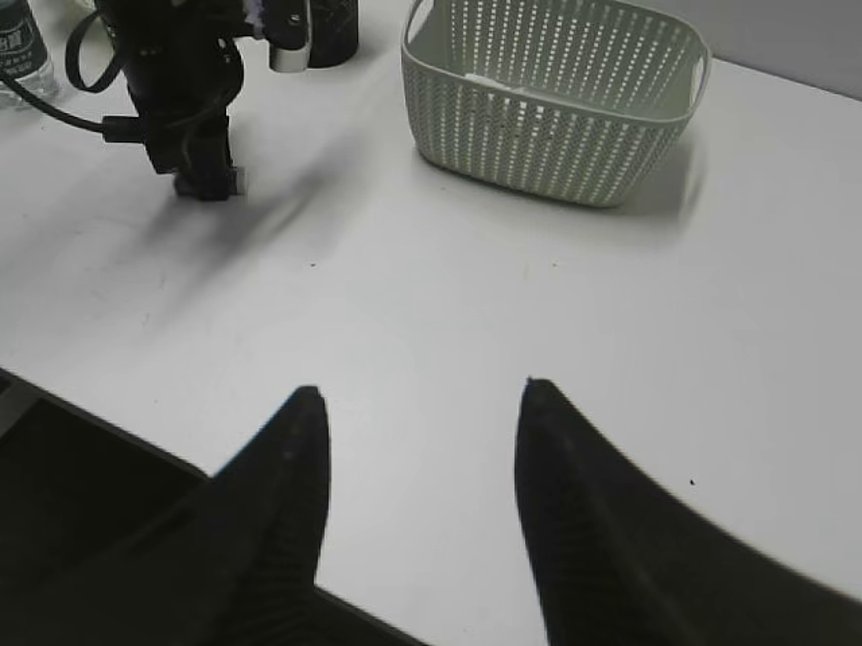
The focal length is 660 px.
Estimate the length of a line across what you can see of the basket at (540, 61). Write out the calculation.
Real size ≈ 19.1 cm
Edges: (403, 66), (690, 118)
Size in the image = sqrt((690 - 403)^2 + (118 - 66)^2) = 292 px
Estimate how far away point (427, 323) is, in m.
0.42
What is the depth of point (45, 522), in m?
1.06
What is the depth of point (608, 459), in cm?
9.1
